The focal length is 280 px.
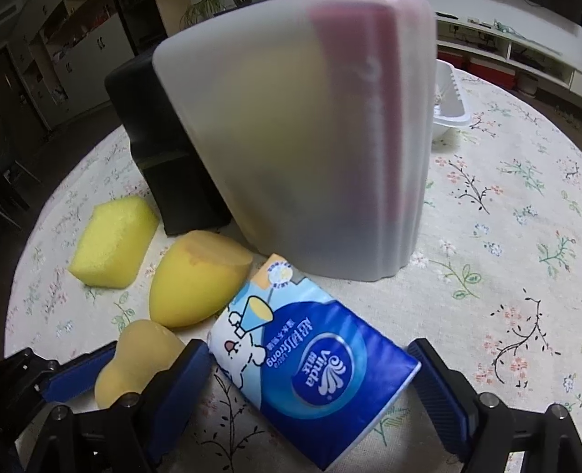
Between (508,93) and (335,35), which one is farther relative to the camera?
(508,93)

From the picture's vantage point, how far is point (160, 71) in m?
0.085

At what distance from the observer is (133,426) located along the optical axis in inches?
2.21

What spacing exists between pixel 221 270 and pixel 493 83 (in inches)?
81.87

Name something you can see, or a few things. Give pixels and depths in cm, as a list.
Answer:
- frosted bin [307,144]: 8.7 cm
- vinda tissue pack [307,362]: 9.0 cm

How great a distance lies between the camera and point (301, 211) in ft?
0.366

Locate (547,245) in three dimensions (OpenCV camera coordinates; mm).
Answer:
(163, -1, 123)

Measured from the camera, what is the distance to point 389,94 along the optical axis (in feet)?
0.221

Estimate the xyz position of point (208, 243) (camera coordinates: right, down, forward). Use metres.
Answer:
(-0.039, 0.003, 0.129)

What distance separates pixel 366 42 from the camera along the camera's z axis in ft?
0.188

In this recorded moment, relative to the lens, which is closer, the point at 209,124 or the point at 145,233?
the point at 209,124

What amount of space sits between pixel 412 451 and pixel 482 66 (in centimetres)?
205.7

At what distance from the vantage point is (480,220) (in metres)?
0.144

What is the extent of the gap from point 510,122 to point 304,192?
0.897 feet

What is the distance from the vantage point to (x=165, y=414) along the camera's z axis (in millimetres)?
68

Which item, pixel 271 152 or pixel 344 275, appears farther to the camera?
pixel 344 275

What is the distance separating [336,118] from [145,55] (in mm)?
126

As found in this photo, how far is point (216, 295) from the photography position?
119mm
